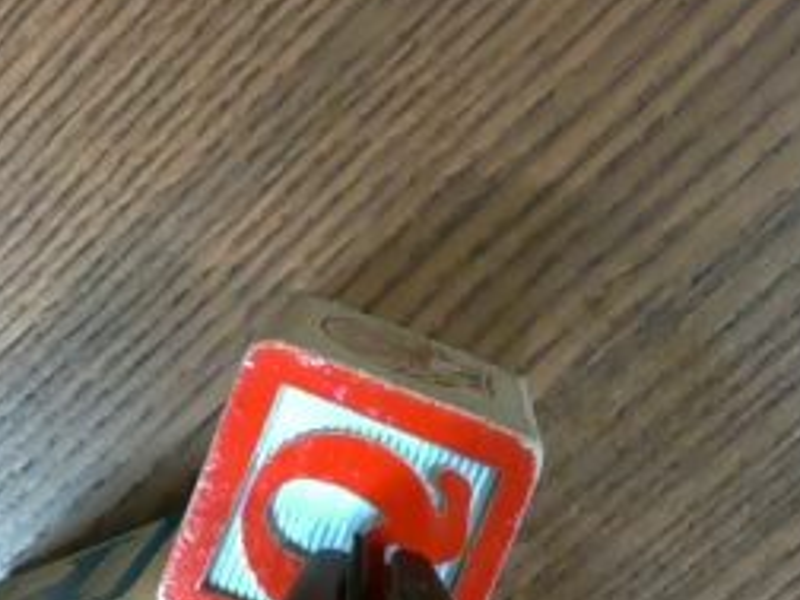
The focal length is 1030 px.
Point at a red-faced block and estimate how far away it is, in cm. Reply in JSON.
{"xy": [379, 433], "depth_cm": 9.4}
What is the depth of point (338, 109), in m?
0.125
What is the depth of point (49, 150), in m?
0.129
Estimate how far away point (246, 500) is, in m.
0.095
